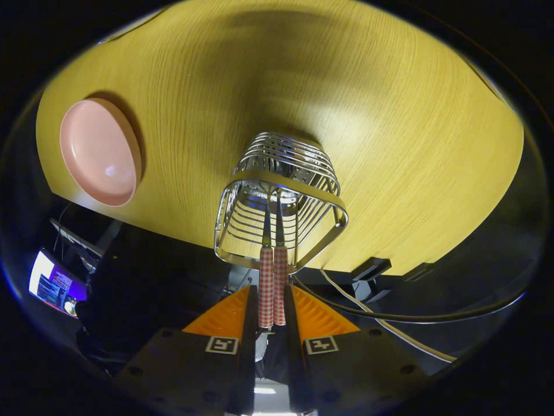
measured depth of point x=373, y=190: 20 cm
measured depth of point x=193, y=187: 23 cm
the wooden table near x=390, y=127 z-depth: 15 cm
